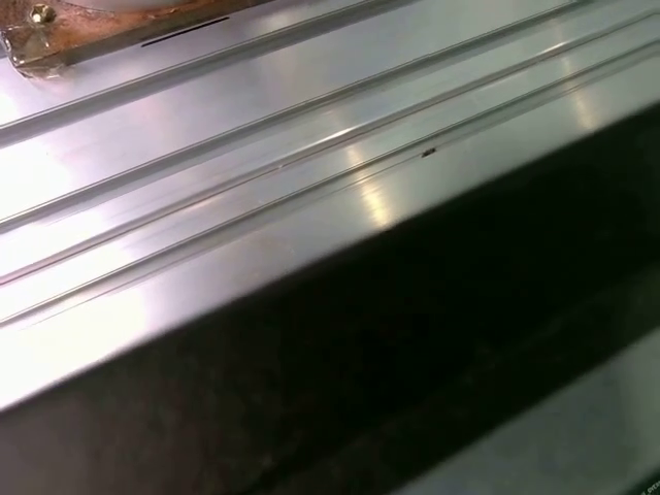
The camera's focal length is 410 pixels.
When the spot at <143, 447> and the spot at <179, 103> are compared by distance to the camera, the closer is the spot at <143, 447>.
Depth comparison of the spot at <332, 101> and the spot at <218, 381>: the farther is the spot at <332, 101>.
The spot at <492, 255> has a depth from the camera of 19.5 centimetres.
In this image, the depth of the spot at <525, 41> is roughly 22.7 centimetres.
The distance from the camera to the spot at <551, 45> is 22.9 centimetres.
